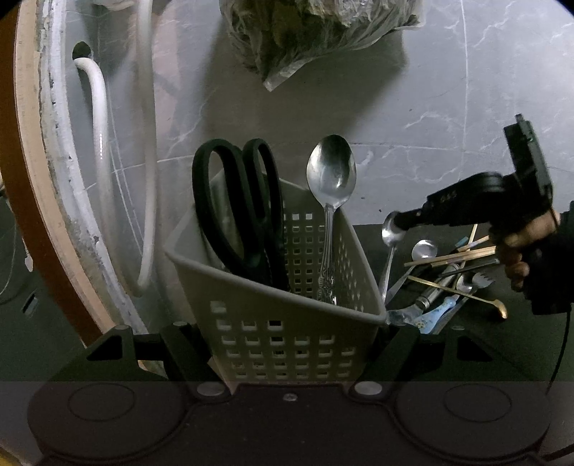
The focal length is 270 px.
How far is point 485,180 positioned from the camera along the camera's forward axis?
0.176 metres

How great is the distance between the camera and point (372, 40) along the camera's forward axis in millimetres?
234

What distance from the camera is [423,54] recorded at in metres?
0.303

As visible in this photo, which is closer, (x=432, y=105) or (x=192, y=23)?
(x=192, y=23)

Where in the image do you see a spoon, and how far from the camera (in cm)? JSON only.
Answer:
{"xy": [389, 229], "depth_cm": 30.5}

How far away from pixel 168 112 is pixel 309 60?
23.5 centimetres

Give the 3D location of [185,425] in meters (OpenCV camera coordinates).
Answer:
(-0.022, 0.038, 0.044)

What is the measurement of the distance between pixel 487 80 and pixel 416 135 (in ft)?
0.647

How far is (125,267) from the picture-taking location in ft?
0.850

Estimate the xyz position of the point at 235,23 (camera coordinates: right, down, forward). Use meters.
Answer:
(-0.051, -0.208, 0.184)

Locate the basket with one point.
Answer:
(276, 287)

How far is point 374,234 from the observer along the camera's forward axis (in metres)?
0.430

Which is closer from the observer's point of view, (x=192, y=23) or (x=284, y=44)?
(x=284, y=44)

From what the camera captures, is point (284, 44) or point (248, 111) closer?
point (284, 44)

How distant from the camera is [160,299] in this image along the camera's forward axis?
54.5cm

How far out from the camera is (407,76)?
325mm

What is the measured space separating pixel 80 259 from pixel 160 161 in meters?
0.206

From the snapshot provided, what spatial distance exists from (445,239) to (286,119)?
326mm

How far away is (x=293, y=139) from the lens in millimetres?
384
